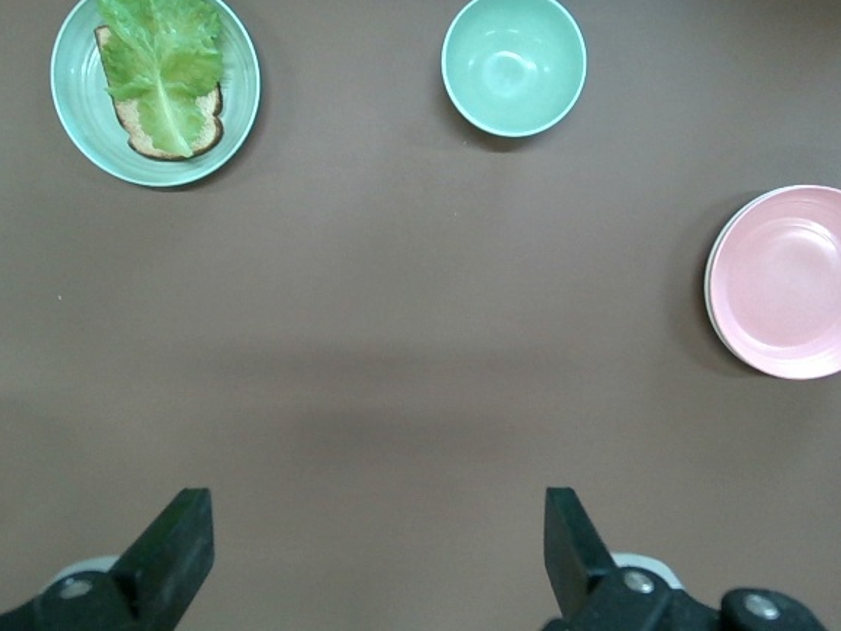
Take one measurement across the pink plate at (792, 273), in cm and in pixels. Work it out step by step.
Actual size ~ 19.6 cm
Edges: (791, 187), (791, 378)
Size in pixels = 378 - 187 = 191 px
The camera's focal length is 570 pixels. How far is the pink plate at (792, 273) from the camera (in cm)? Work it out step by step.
Distance from the camera = focal length * actual size / size in pixels = 570 * 19.6 / 191 = 58.5 cm
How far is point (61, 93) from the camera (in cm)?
54.6
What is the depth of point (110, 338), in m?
0.59
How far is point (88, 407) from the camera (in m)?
0.59
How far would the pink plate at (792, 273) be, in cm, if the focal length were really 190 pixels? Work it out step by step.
Distance from the camera = focal length * actual size / size in pixels = 190 * 19.6 / 191 = 19.5 cm
